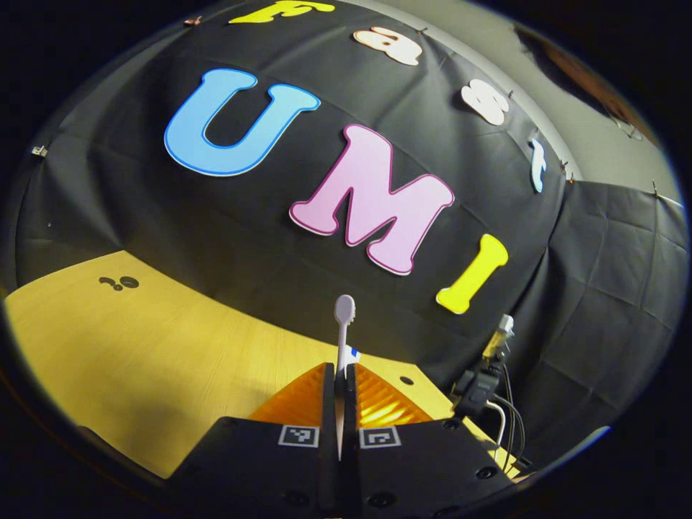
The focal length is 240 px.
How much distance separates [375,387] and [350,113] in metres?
0.564

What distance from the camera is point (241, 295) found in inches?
21.21

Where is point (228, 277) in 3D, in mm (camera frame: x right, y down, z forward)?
(-290, 48, 514)

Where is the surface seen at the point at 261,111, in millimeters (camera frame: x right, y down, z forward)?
(-184, -371, 383)

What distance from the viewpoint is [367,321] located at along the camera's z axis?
2.071ft

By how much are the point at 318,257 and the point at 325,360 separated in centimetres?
29.7

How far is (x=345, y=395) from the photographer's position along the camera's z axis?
9.3 cm

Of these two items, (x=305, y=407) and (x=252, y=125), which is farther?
(x=252, y=125)

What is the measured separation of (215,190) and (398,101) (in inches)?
19.67

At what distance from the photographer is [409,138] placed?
481 mm

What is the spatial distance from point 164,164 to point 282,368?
59.3 centimetres

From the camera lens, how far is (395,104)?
441 millimetres

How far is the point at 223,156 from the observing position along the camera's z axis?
400 millimetres

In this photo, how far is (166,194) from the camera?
1.309ft

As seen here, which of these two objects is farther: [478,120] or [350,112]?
[478,120]

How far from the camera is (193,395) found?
0.231 m

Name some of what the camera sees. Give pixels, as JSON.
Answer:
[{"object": "toothbrush", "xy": [342, 328]}]
